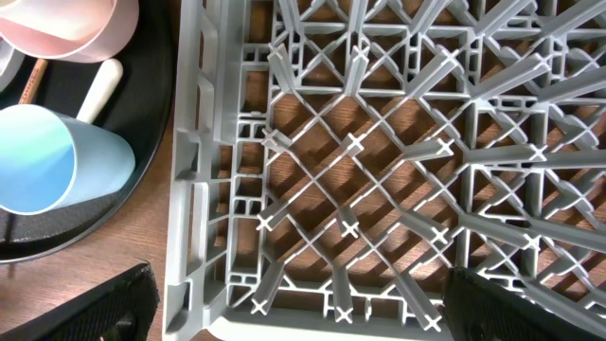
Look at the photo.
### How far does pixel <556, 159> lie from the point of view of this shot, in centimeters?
22.8 cm

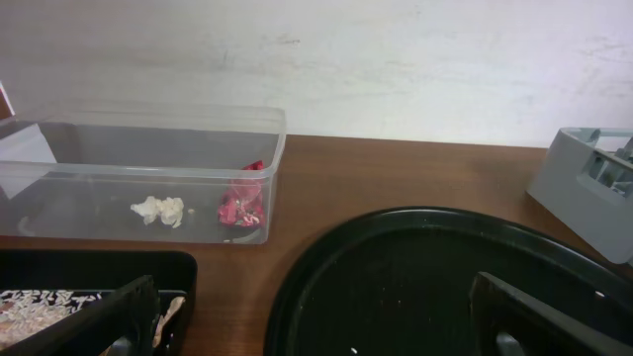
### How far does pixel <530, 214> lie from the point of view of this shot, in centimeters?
44.1 cm

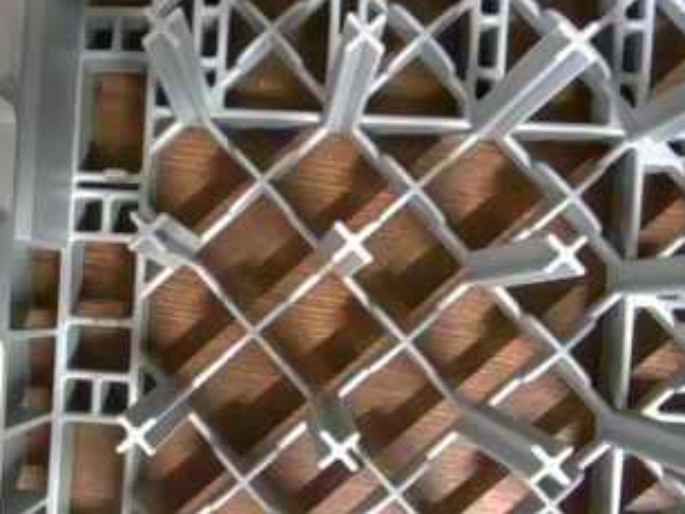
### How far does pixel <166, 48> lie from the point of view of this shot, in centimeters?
19.5 cm

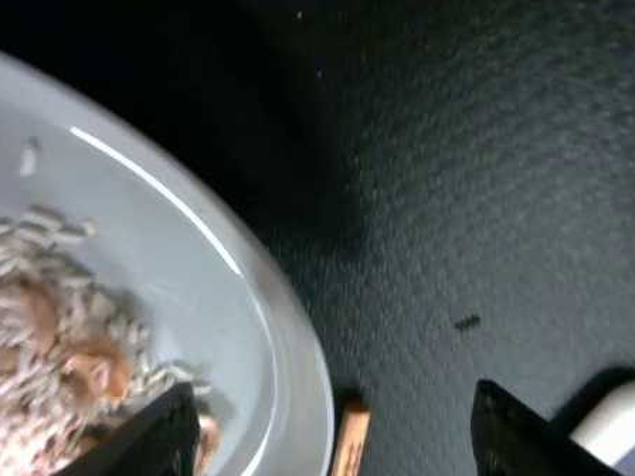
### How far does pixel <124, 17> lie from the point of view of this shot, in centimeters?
9.0 cm

